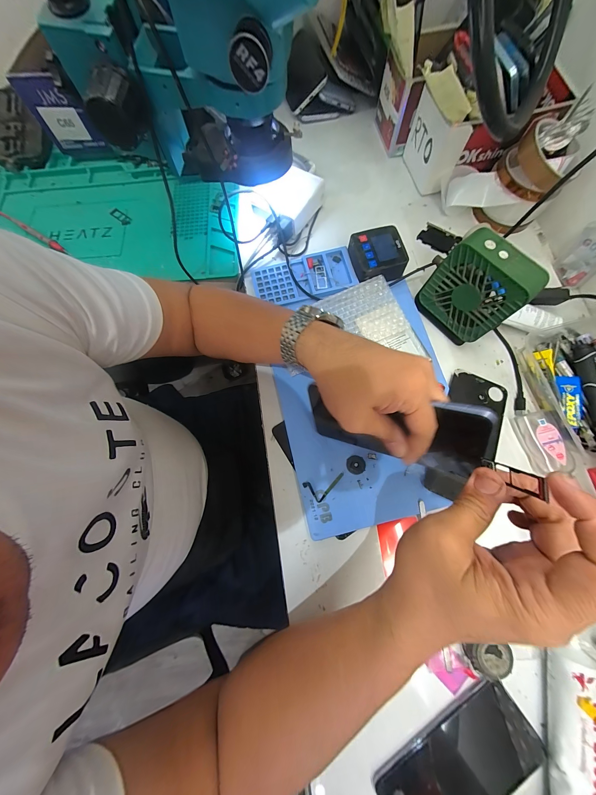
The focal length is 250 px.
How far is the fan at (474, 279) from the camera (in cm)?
31.3
